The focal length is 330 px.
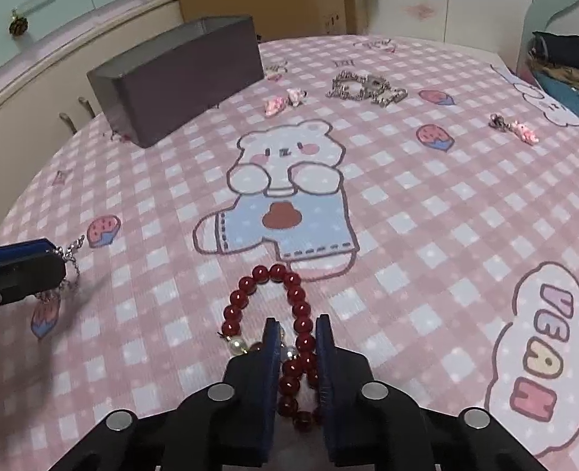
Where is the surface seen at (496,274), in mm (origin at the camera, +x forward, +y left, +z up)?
(133, -98, -18)

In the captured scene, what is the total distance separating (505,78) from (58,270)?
413 mm

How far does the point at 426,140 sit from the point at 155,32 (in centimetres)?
95.1

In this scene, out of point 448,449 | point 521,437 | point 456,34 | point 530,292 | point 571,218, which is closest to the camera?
point 448,449

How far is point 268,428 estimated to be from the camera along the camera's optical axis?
2.67 inches

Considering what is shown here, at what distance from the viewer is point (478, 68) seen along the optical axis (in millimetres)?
284

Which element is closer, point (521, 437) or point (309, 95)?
point (521, 437)

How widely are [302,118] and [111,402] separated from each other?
222mm

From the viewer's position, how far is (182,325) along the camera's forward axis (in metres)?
0.140

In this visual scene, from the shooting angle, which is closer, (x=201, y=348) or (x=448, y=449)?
(x=448, y=449)

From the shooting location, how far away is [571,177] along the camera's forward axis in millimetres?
166

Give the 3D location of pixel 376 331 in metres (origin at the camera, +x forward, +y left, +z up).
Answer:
(0.126, -0.035, -0.039)

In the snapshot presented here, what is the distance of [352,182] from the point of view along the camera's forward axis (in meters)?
0.185

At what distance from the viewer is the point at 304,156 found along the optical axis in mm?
207

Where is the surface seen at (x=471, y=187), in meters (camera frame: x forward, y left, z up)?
(0.171, -0.106, 0.029)

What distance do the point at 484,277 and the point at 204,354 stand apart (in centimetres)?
13.1

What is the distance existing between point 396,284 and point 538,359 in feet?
0.247

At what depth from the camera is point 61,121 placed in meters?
0.608

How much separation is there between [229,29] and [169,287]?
22.6 centimetres

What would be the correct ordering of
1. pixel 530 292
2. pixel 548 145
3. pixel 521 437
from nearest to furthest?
pixel 521 437
pixel 530 292
pixel 548 145

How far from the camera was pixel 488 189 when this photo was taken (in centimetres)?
16.8

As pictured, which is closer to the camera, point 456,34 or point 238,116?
point 238,116

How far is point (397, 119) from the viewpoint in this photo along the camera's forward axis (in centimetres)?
22.5
